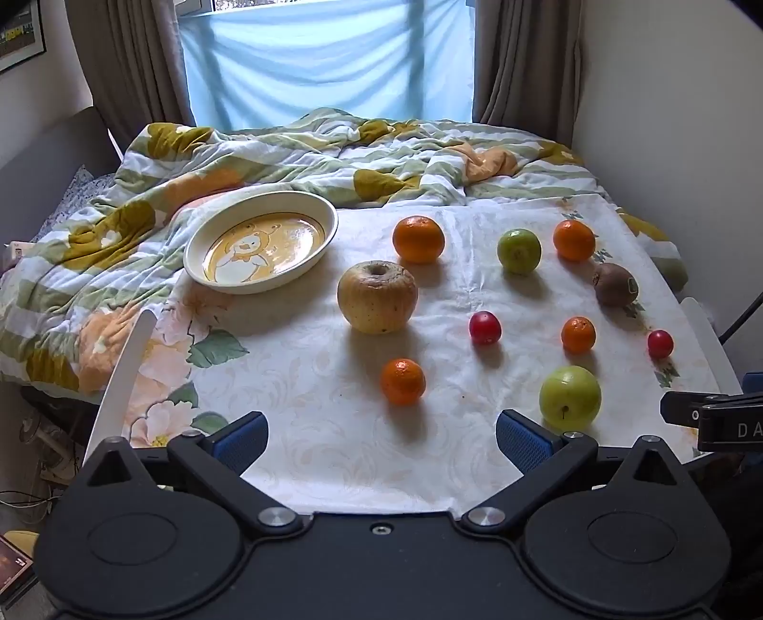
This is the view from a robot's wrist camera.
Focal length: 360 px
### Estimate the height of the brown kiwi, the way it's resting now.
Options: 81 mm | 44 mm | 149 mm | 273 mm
44 mm

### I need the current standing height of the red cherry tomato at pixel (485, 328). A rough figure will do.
22 mm.

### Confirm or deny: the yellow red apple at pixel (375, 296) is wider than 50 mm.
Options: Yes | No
Yes

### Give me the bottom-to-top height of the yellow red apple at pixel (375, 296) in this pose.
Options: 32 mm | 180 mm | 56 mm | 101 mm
56 mm

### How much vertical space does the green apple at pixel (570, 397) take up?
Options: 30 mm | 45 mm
45 mm

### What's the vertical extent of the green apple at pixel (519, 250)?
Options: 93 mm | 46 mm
46 mm

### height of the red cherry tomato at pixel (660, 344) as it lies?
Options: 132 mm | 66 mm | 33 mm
33 mm

